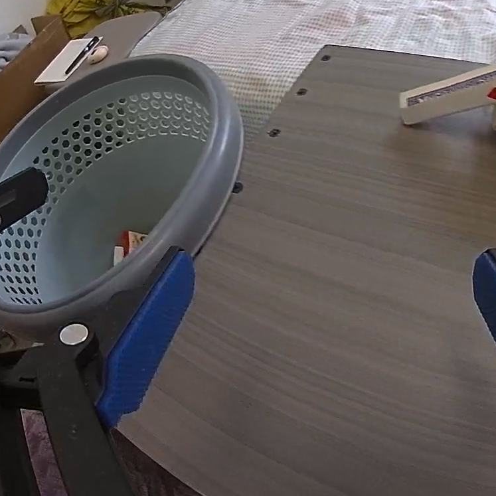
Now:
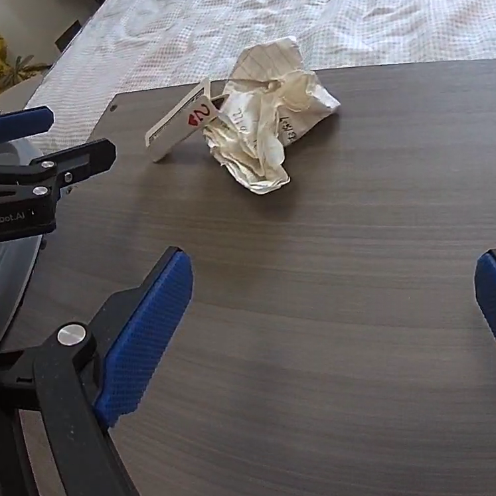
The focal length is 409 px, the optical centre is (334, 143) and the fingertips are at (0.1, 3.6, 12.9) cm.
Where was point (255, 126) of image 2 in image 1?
out of view
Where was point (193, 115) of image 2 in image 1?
out of view
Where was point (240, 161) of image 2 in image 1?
out of view
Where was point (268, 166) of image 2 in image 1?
out of view
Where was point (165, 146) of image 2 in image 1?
[435, 112]
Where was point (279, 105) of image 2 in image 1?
out of view
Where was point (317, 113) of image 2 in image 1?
out of view
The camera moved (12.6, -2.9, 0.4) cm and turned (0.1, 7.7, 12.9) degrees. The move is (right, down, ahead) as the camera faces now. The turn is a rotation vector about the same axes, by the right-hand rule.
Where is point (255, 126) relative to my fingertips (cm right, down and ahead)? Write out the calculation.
In image 1: out of view, so can't triangulate
Estimated depth ≈ 20.3 cm
Right of the camera = (x - centre x) × depth / focal length = (255 - 334) × 20.3 / 409 = -3.9 cm
Down from the camera = (y - centre y) × depth / focal length = (126 - 143) × 20.3 / 409 = -0.8 cm
From the fingertips = (right, down, depth) - fingertips = (-3.9, -0.8, 20.3) - (0.1, 3.6, 12.9) = (-4.0, -4.4, 7.4) cm
Between the fingers? no
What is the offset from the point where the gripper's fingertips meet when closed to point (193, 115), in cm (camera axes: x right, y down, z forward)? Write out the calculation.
In image 1: out of view, so can't triangulate
Estimated depth ≈ 21.0 cm
Right of the camera ≈ -7.6 cm
Down from the camera ≈ -1.5 cm
From the fingertips = (right, down, depth) - fingertips = (-7.6, -1.5, 21.0) - (0.1, 3.6, 12.9) = (-7.7, -5.1, 8.1) cm
Between the fingers? no
